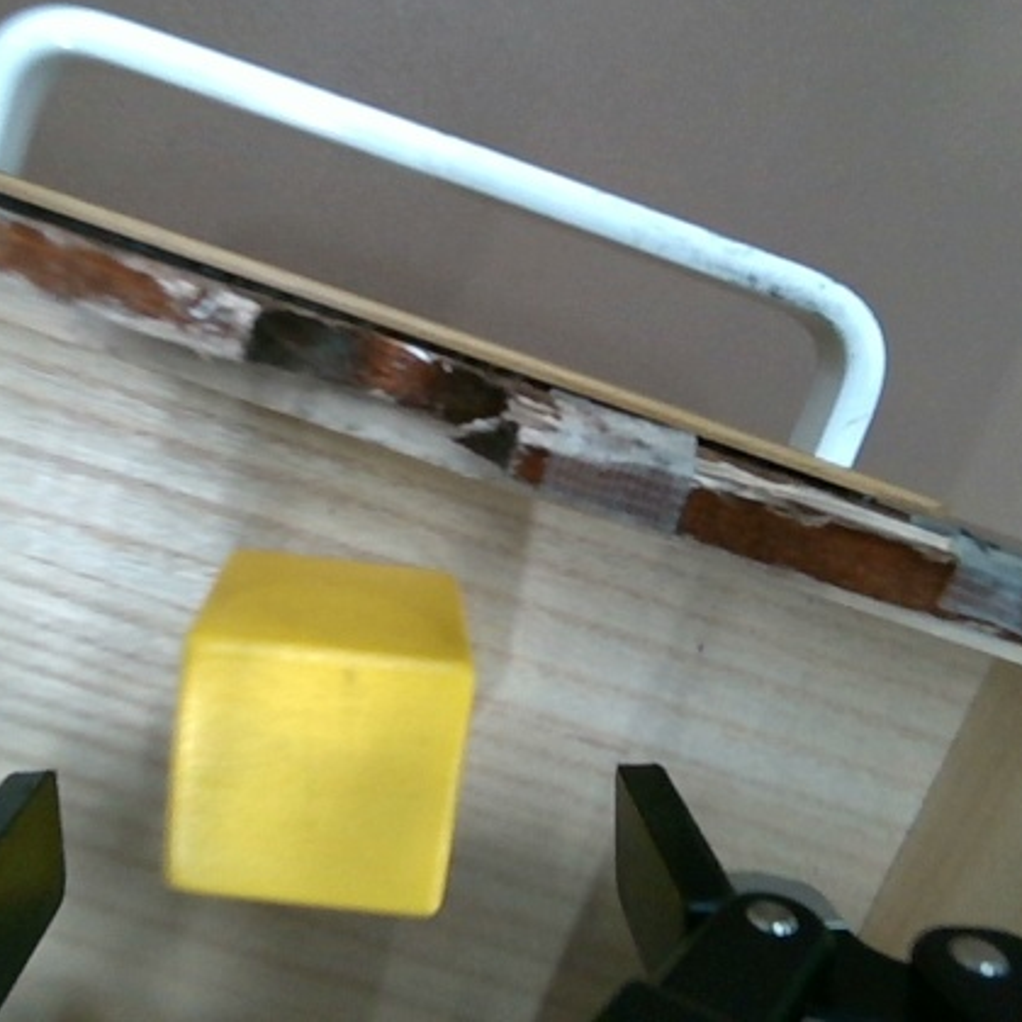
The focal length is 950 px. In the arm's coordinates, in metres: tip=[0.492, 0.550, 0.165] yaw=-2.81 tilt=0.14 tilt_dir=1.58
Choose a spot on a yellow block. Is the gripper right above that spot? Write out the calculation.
Yellow block: pixel (319, 733)
Spot straight below the gripper: (340, 784)
Error right in the picture ≈ -0.003 m
Error up in the picture ≈ 0.013 m
Picture right, in the arm's axes = (cos(yaw), sin(yaw)) = (cos(-2.81), sin(-2.81)) = (-0.946, -0.326)
Picture up, in the arm's axes = (-sin(yaw), cos(yaw)) = (0.326, -0.946)
Move = error right * picture right + error up * picture up = -0.003 * (-0.946, -0.326) + 0.013 * (0.326, -0.946) = (0.007, -0.011) m
Goal = tip + move = (0.492, 0.550) + (0.007, -0.011) = (0.499, 0.539) m
Distance to move = sqrt(0.007^2 + (-0.011)^2) = 0.013 m
Lined up (within 0.02 m)? 0.013 < 0.02, so yes
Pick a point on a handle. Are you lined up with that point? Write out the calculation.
Handle: pixel (422, 156)
Spot straight below the gripper: (340, 784)
Error right in the picture ≈ 0.014 m
Error up in the picture ≈ 0.105 m
Picture right, in the arm's axes = (cos(yaw), sin(yaw)) = (cos(-2.81), sin(-2.81)) = (-0.946, -0.326)
Picture up, in the arm's axes = (-sin(yaw), cos(yaw)) = (0.326, -0.946)
Move = error right * picture right + error up * picture up = 0.014 * (-0.946, -0.326) + 0.105 * (0.326, -0.946) = (0.021, -0.104) m
Goal = tip + move = (0.492, 0.550) + (0.021, -0.104) = (0.513, 0.446) m
Distance to move = sqrt(0.021^2 + (-0.104)^2) = 0.106 m
Lined up (within 0.02 m)? 0.106 >= 0.02, so no
